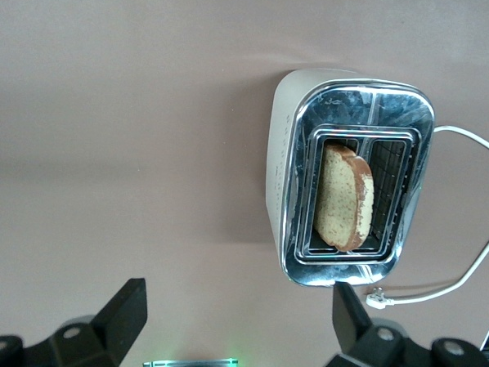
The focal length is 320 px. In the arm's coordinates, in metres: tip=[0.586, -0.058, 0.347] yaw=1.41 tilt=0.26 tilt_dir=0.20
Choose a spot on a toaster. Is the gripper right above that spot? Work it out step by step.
Toaster: at (380, 118)
Going straight down, the gripper lands at: (233, 132)
Error right in the image ≈ 0.144 m
Error up in the image ≈ 0.054 m
Image right, in the arm's axes = (cos(yaw), sin(yaw)) = (cos(1.41), sin(1.41)) = (0.160, 0.987)
Image up, in the arm's axes = (-sin(yaw), cos(yaw)) = (-0.987, 0.160)
Move = error right × image right + error up × image up = 0.144 × (0.160, 0.987) + 0.054 × (-0.987, 0.160) = (-0.030, 0.151) m
Goal = tip + move = (0.586, -0.058) + (-0.030, 0.151) = (0.556, 0.093) m
Distance to move = √((-0.030)² + 0.151²) = 0.154 m
Lined up (within 0.02 m)? 0.154 ≥ 0.02, so no
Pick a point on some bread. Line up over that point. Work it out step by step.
Bread: at (346, 187)
Going straight down, the gripper lands at: (233, 132)
Error right in the image ≈ 0.107 m
Error up in the image ≈ -0.011 m
Image right, in the arm's axes = (cos(yaw), sin(yaw)) = (cos(1.41), sin(1.41)) = (0.160, 0.987)
Image up, in the arm's axes = (-sin(yaw), cos(yaw)) = (-0.987, 0.160)
Move = error right × image right + error up × image up = 0.107 × (0.160, 0.987) + (-0.011) × (-0.987, 0.160) = (0.028, 0.104) m
Goal = tip + move = (0.586, -0.058) + (0.028, 0.104) = (0.614, 0.046) m
Distance to move = √(0.028² + 0.104²) = 0.108 m
Lined up before the move (within 0.02 m)? 0.108 ≥ 0.02, so no
